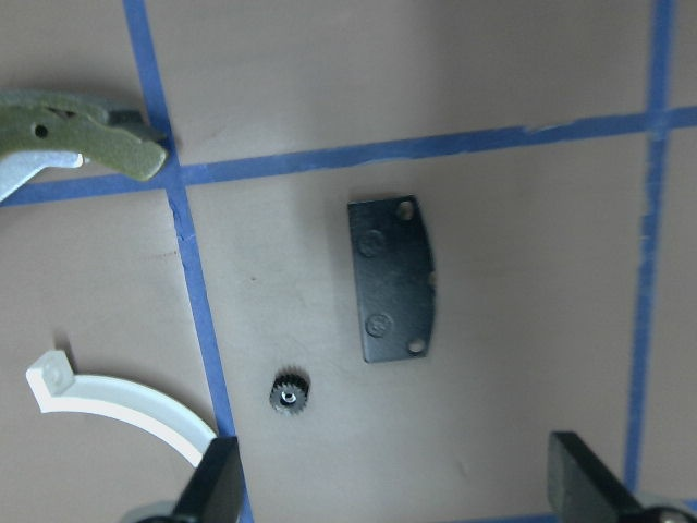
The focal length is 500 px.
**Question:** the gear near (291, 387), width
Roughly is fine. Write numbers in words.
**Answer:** Two centimetres

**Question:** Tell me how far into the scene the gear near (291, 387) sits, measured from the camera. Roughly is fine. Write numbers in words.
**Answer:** Twenty-eight centimetres

